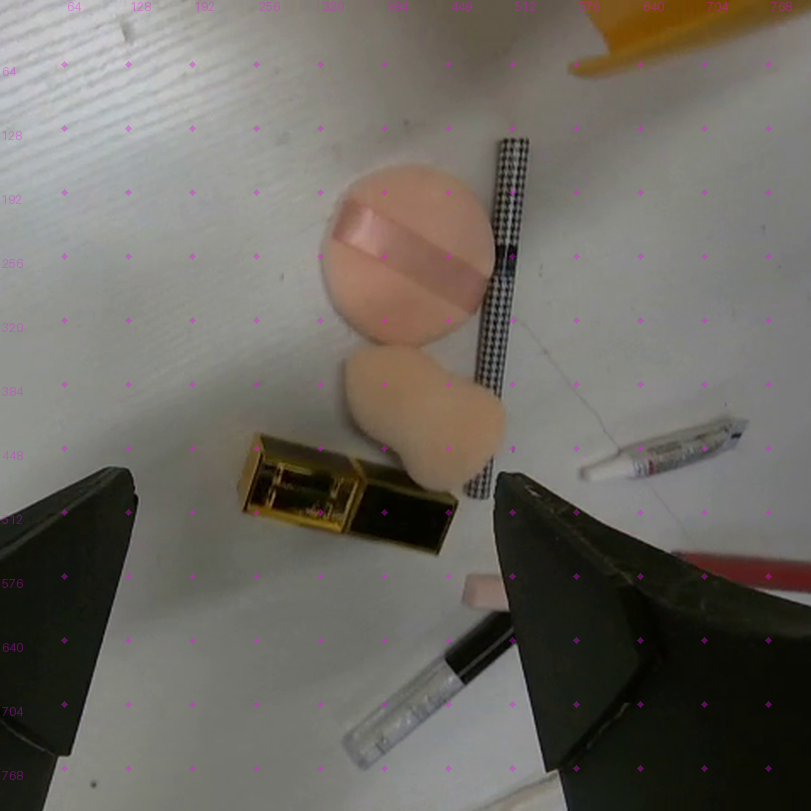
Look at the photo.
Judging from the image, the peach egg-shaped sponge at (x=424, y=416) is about 2.3 inches long.
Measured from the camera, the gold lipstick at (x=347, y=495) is 8.9 inches away.
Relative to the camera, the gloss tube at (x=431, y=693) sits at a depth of 10.8 inches.
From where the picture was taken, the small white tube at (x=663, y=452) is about 10.4 inches away.
